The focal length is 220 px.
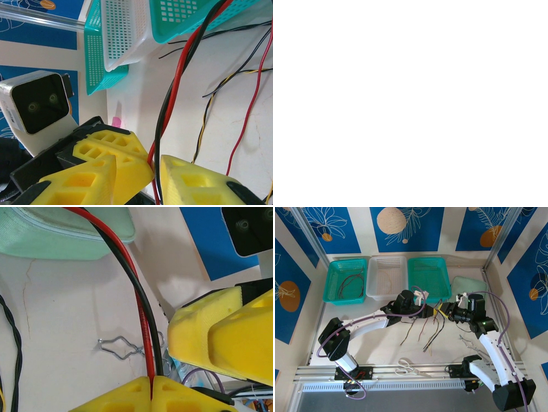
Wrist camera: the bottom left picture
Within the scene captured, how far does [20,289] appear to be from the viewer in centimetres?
28.4

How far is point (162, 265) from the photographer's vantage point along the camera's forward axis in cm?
59.1

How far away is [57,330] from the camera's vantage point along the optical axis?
0.311 meters

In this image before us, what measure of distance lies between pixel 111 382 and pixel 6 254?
0.240 metres

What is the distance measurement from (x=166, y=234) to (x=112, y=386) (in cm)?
38.3

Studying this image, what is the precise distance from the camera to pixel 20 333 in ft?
0.884

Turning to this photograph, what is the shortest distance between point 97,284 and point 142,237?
0.802 feet

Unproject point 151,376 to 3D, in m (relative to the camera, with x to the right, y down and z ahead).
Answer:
(0.006, 0.028, 0.091)

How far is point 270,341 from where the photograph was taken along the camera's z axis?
0.231ft

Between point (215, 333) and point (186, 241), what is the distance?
0.498 m

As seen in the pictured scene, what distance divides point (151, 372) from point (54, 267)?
288mm

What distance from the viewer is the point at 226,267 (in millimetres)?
524

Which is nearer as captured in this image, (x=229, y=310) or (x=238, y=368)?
(x=238, y=368)

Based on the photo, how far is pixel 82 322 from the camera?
0.349 m

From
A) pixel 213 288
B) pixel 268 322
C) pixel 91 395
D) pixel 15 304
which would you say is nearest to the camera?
pixel 268 322

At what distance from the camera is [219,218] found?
1.572 ft

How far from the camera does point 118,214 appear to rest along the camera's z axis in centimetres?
35.0

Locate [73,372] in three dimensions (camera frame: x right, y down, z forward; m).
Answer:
(-0.088, 0.089, 0.314)

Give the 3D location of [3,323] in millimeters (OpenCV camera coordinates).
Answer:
(-152, 17, 257)

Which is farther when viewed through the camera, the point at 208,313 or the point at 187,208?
the point at 187,208

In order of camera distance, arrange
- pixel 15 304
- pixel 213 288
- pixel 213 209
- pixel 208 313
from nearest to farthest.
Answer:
pixel 208 313 → pixel 15 304 → pixel 213 209 → pixel 213 288

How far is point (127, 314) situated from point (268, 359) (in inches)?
15.02
